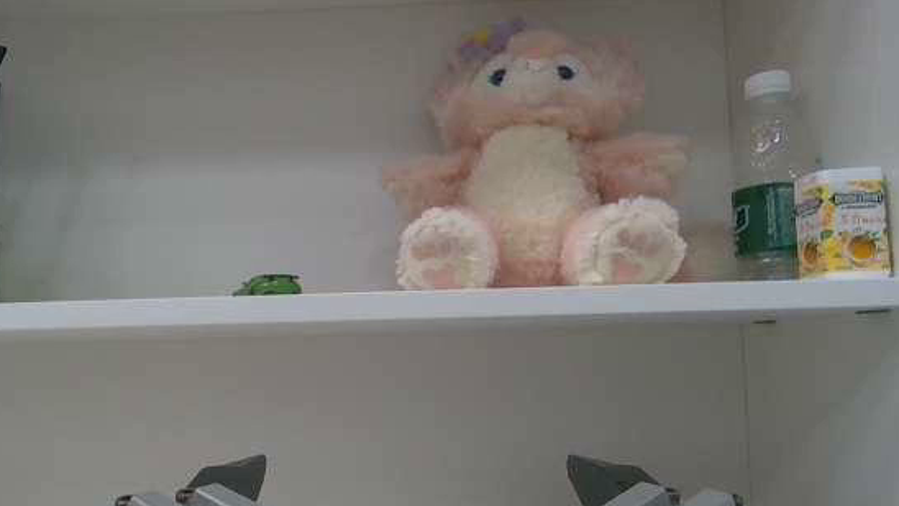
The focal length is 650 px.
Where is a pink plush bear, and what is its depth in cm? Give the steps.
Location: (537, 199)
Endpoints: (429, 156), (685, 149)
Size in the image = sqrt((685 - 429)^2 + (156 - 149)^2) = 256 px
Physical size: about 20.8 cm
Depth = focal length * physical size / size in the image = 650 * 20.8 / 256 = 52.8 cm
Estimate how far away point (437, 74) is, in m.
0.660
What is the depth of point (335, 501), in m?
0.646
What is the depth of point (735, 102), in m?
0.635
